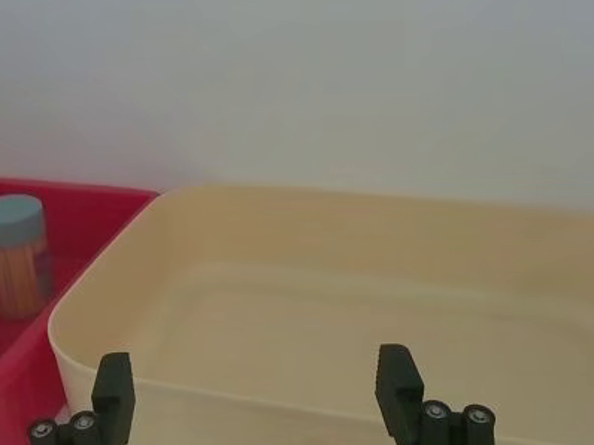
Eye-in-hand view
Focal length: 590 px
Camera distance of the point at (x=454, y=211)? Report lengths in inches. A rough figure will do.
Around 18 in
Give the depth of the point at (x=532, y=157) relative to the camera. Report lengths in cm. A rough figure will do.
Around 46 cm
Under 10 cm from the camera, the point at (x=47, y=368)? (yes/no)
No
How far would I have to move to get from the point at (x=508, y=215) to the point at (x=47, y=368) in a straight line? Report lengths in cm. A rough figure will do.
Around 34 cm
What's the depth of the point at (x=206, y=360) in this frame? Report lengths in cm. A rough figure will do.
Around 39 cm
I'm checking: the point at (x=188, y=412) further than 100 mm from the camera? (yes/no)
Yes
